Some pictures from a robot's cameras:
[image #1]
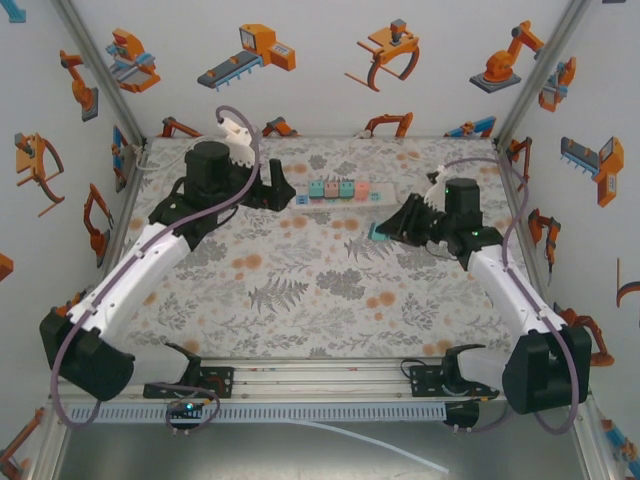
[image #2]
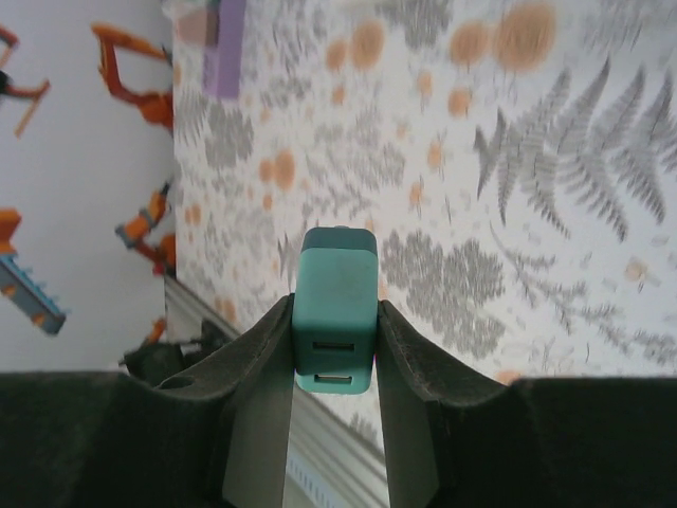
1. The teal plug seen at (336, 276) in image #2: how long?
roughly 2.3 inches
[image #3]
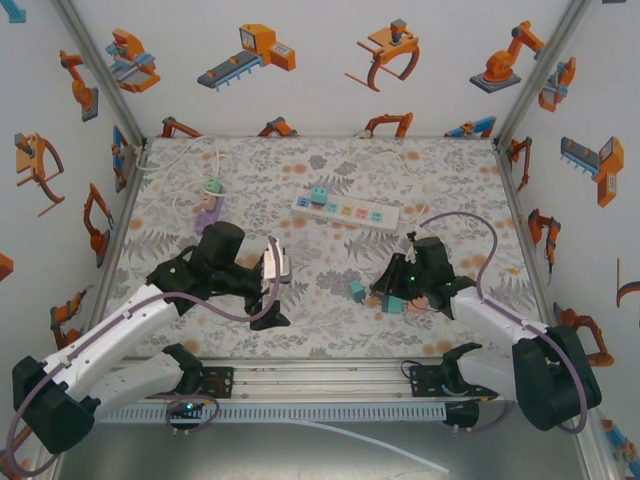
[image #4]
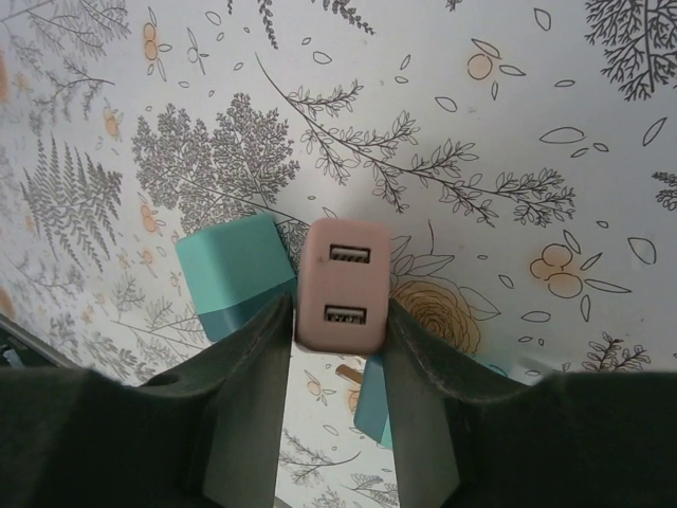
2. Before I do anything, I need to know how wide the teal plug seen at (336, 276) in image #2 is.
roughly 1.0 inches
